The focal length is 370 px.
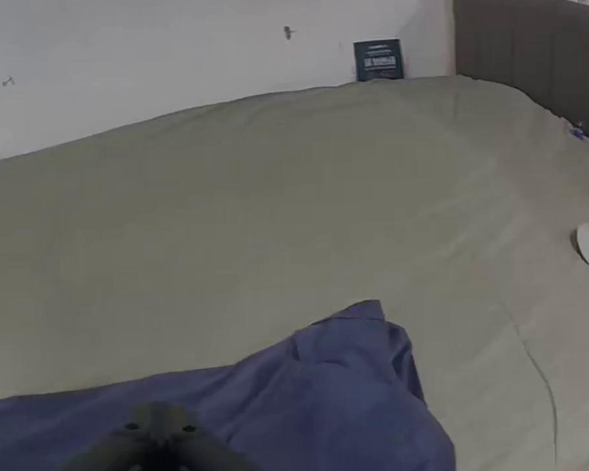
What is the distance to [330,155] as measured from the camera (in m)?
0.715

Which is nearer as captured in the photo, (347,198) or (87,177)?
(347,198)

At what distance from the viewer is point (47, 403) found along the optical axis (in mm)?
264

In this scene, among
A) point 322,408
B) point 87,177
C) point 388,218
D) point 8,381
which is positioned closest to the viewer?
point 322,408

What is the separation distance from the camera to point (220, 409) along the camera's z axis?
0.287 m

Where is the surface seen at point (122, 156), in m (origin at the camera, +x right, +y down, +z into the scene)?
(-0.413, -0.200, 0.829)

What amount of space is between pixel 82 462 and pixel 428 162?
0.691 meters

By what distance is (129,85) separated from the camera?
1.084 metres

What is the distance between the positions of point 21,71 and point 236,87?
2.479ft

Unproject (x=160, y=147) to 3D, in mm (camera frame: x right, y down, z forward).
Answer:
(-316, -218, 845)

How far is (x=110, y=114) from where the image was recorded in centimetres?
111.9

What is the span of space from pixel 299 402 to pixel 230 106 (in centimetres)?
96.9

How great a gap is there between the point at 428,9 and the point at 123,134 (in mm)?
1131

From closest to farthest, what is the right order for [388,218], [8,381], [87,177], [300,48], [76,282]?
[8,381]
[76,282]
[388,218]
[87,177]
[300,48]

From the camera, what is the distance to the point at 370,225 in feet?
1.738

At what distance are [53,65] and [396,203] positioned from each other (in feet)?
3.739

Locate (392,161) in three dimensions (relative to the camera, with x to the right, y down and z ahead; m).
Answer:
(0.185, -0.132, 0.675)

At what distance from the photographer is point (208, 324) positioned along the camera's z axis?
397 mm

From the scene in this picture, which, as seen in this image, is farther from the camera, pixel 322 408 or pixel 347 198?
pixel 347 198

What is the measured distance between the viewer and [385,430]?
0.835 feet

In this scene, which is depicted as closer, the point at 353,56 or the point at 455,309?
the point at 455,309

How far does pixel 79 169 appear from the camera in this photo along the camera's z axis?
0.798m

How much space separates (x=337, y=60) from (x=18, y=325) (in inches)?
47.24
